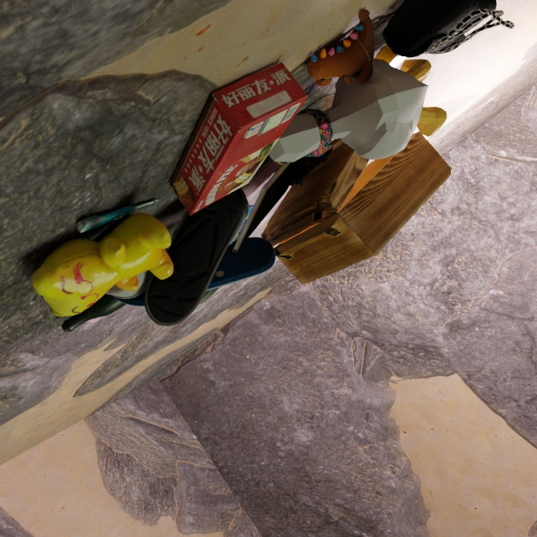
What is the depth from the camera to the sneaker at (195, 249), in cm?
122.1
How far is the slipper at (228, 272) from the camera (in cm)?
127.7
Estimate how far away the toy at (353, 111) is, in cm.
105.3
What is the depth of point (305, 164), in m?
1.30
